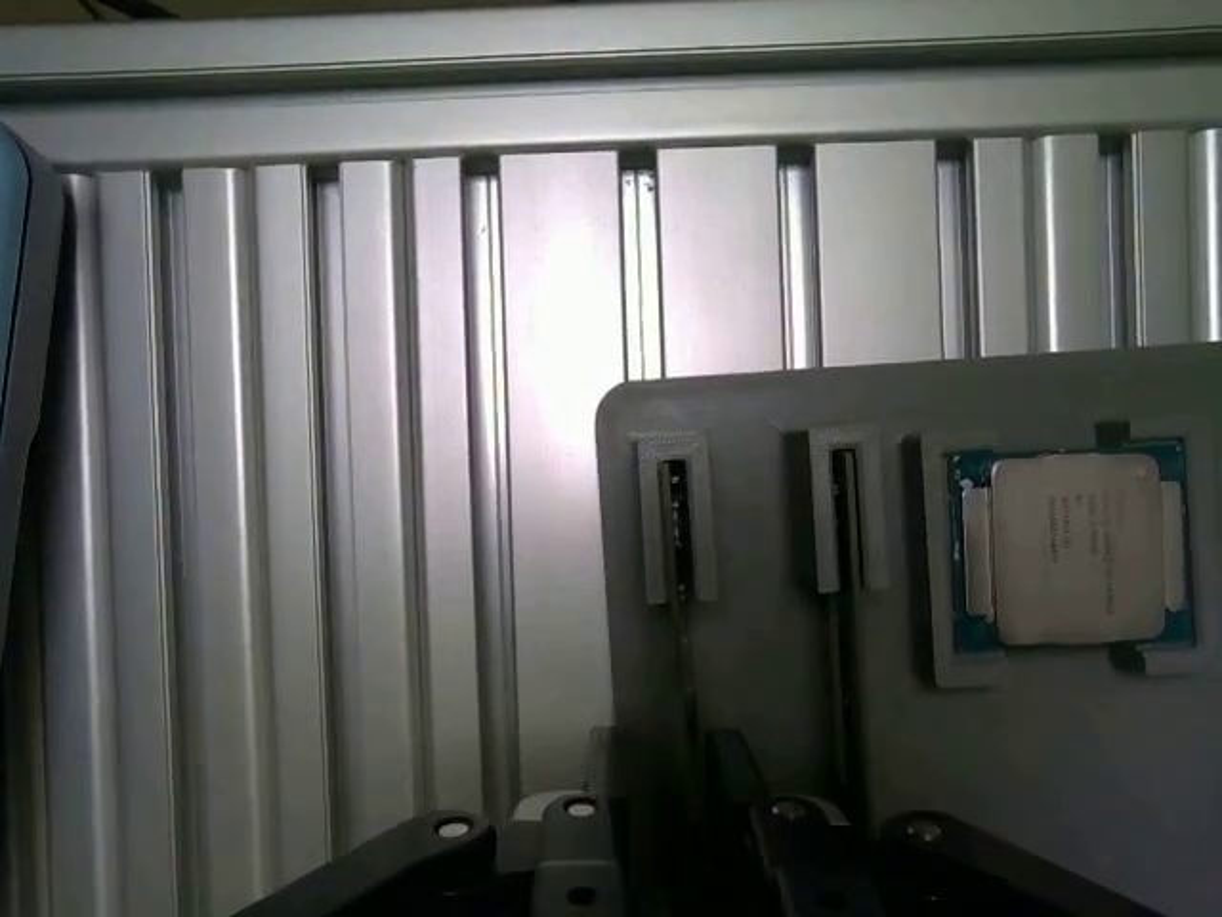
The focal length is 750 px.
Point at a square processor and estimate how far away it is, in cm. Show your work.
Pixel: (1072, 554)
Opposite edges: (952, 551), (1187, 541)
Span in the image = √((1187 − 952)² + (551 − 541)²) = 235 px
True span ≈ 5.3 cm
Depth = focal length × true span ÷ span in the image = 750 × 5.3 ÷ 235 = 16.9 cm
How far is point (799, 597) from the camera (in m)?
0.180
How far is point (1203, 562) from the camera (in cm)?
17.0
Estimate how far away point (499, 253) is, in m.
0.187
